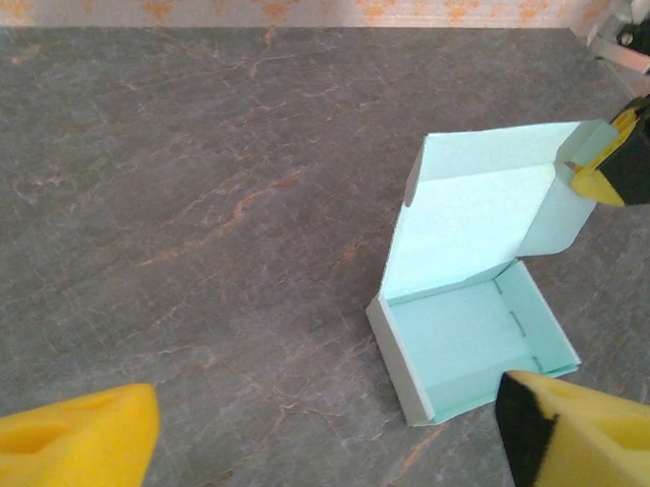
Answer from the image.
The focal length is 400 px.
<question>Compute the depth of the lid at (x=477, y=198) in camera coordinates. No need to be exact.</question>
<answer>11 inches.</answer>
<question>closer to camera: the point at (x=570, y=398) or the point at (x=157, y=444)?</question>
<answer>The point at (x=570, y=398).</answer>
<question>Where along the depth axis is the point at (x=452, y=309), counting from the camera? No need to be exact.</question>
<answer>15 inches.</answer>
<question>How far apart are the point at (x=405, y=311) and the lid at (x=477, y=198) in real space, point to point? No need to be exact.</question>
<answer>5 inches.</answer>
<question>quick q: the point at (x=60, y=447) under 2 inches from the cam?</question>
<answer>No.</answer>
<question>Order the point at (x=646, y=174) and the point at (x=405, y=311) by distance to the camera: which is closest?</question>
<answer>The point at (x=646, y=174).</answer>
